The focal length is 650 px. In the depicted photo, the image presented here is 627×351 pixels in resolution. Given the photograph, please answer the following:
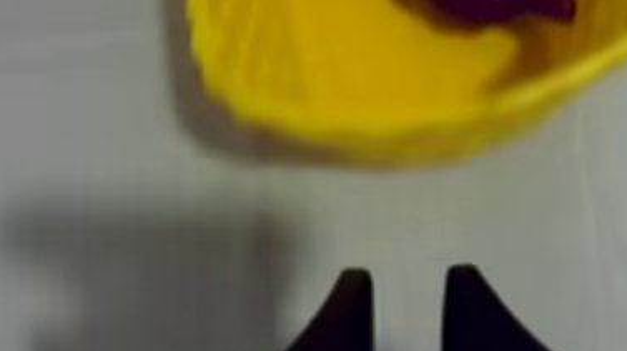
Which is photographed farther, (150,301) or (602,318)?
(150,301)

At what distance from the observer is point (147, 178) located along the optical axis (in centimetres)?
34.4

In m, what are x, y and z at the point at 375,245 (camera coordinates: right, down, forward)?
(0.030, 0.035, 0.317)

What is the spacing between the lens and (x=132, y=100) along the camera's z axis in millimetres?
358

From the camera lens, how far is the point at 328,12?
0.348 meters

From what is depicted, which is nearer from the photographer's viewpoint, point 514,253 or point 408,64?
point 514,253

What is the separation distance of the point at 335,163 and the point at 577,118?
13.0 cm

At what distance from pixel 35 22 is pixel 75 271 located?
0.165 meters

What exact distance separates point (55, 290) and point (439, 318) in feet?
0.685

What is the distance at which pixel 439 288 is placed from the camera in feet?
1.006

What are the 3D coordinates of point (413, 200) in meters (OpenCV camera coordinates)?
(0.050, 0.013, 0.320)

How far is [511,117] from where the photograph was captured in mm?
221

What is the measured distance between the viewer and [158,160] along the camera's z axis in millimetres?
346

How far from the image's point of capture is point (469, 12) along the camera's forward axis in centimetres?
31.6

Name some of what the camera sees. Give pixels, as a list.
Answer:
- yellow basket [316,88]

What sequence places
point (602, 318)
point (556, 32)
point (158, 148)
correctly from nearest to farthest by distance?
point (602, 318)
point (556, 32)
point (158, 148)

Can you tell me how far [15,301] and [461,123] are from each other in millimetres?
271

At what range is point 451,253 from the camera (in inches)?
12.22
